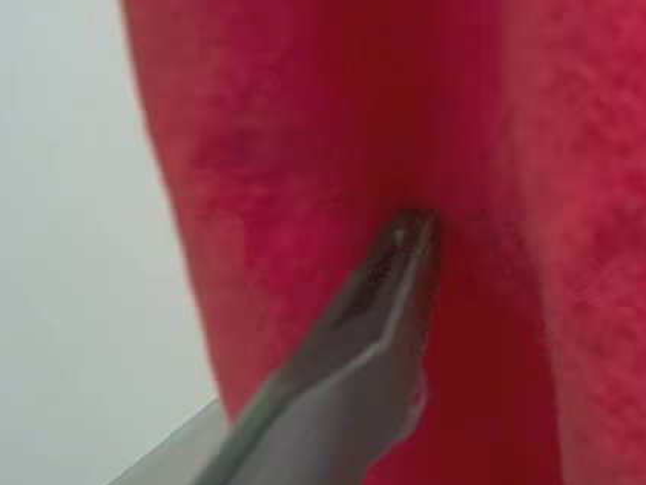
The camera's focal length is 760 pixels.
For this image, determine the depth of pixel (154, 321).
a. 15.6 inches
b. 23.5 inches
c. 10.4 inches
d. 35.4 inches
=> d.
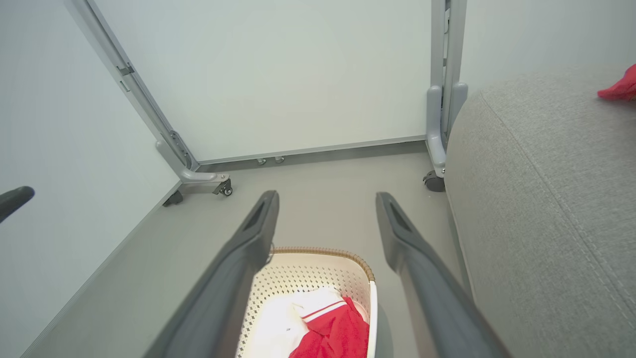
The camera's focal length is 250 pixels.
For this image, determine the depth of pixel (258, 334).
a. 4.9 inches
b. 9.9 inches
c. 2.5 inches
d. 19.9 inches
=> d.
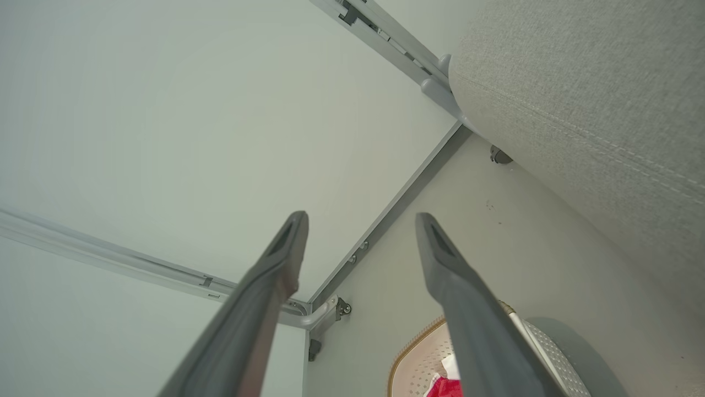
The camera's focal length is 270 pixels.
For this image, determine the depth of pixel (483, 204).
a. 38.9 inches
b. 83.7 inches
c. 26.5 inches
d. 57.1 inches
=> c.
